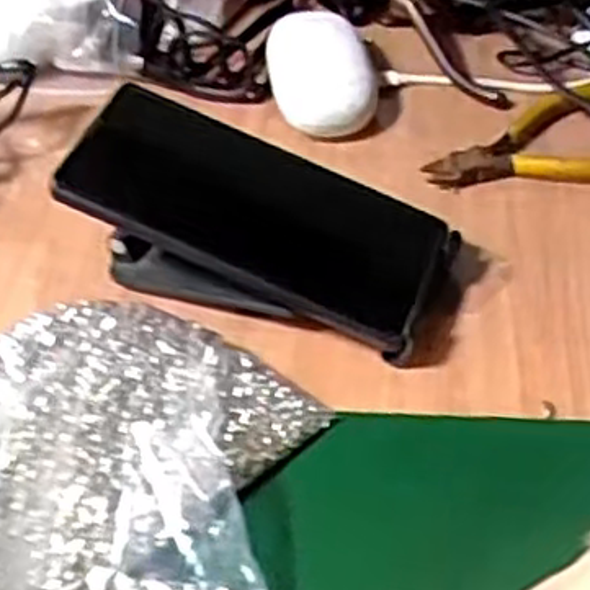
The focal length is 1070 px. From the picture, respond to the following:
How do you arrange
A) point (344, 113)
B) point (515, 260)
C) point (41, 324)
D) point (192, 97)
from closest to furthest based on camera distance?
point (41, 324) → point (515, 260) → point (344, 113) → point (192, 97)

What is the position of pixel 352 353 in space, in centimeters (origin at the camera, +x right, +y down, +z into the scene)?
(2.5, 2.5, 46.4)

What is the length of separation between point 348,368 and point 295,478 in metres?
0.061

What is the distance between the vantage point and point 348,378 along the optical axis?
1.501 feet

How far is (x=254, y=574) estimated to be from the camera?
379mm

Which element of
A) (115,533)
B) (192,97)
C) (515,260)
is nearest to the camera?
(115,533)

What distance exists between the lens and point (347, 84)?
56.5 centimetres

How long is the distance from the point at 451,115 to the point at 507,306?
0.474 feet

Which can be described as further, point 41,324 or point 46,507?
point 41,324

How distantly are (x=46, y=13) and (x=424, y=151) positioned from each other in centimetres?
23.5

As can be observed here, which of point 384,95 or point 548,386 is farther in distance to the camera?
point 384,95

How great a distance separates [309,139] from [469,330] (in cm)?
16.3

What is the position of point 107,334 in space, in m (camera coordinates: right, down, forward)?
(-0.076, 0.016, 0.438)

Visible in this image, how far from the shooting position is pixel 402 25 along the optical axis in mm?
650

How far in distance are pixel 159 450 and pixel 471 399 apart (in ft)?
0.421

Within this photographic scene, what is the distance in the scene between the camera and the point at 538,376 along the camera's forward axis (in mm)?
447

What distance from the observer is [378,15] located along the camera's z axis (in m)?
0.645

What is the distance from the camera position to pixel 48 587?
38.6 centimetres

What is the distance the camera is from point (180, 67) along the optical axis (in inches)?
25.21

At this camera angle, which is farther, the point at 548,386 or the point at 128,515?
the point at 548,386

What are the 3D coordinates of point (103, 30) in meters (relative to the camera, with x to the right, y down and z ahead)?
(-0.112, -0.155, 0.618)

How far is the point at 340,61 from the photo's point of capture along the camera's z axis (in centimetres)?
58.2

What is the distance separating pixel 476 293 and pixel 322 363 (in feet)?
0.260
